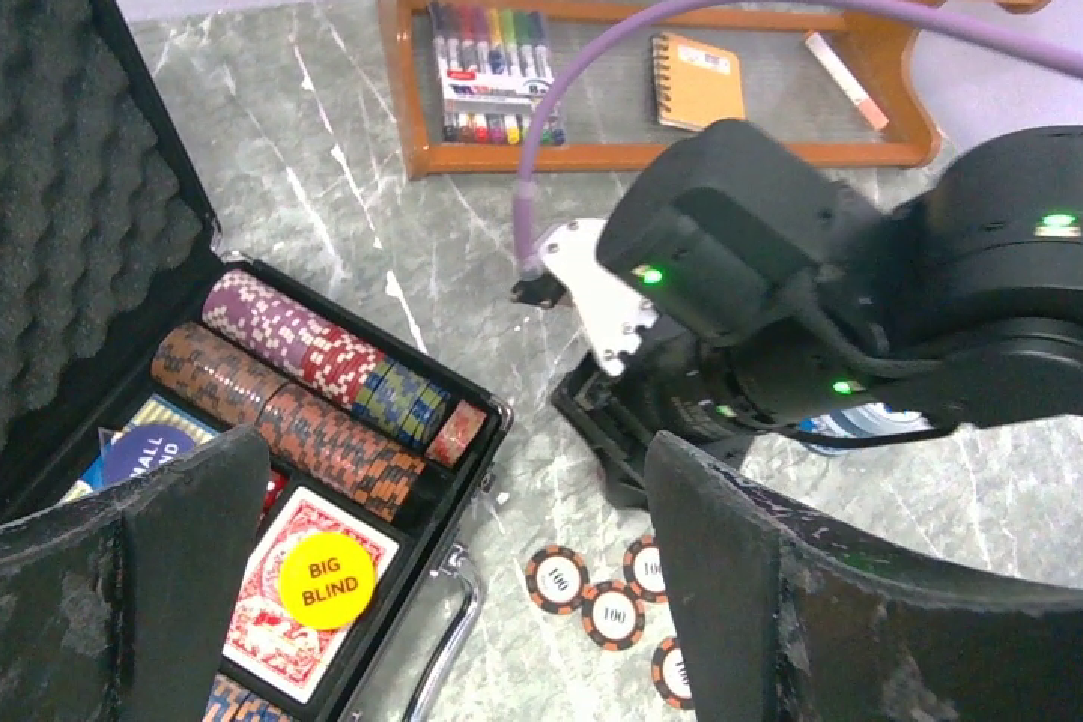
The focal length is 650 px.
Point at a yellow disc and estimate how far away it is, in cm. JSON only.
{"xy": [330, 570], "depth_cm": 33.7}
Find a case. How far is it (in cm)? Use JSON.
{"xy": [33, 229], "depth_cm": 29.2}
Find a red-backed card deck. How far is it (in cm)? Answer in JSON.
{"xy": [282, 650], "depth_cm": 32.6}
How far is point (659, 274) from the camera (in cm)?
23.4
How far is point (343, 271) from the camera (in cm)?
45.2
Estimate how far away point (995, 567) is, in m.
0.459
